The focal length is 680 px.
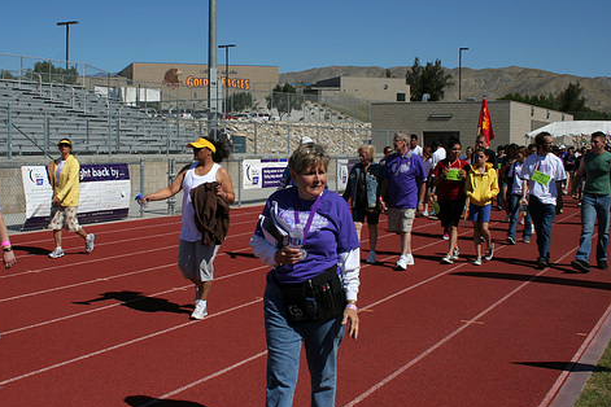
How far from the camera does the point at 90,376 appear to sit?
5710 mm

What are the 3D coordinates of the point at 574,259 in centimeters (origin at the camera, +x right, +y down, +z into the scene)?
(454, 95, 1183)

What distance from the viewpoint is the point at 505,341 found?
694 cm

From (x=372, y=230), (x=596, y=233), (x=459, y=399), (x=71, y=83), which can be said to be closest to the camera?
(x=459, y=399)

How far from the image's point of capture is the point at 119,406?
506 centimetres

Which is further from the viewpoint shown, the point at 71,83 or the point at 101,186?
the point at 71,83

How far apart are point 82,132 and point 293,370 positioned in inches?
867

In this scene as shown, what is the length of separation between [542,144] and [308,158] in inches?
322

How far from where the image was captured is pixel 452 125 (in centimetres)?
4800

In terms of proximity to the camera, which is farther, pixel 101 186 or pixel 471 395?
pixel 101 186

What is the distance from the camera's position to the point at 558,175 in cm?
1112

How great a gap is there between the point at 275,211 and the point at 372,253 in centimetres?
737

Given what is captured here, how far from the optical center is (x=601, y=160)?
10321 mm

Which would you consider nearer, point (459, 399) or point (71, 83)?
point (459, 399)

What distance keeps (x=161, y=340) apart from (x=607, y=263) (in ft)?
25.6

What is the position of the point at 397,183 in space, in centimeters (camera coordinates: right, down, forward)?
(141, -31, 1055)

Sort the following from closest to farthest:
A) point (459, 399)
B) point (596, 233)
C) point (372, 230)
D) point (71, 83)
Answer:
point (459, 399), point (372, 230), point (596, 233), point (71, 83)

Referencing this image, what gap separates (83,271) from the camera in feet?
34.1

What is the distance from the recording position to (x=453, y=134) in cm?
4806

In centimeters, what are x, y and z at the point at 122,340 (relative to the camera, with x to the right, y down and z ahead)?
(-183, 137, 679)

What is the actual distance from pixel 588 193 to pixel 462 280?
8.03ft

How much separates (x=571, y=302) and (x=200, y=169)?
4.89 metres

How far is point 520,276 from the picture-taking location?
10.4m
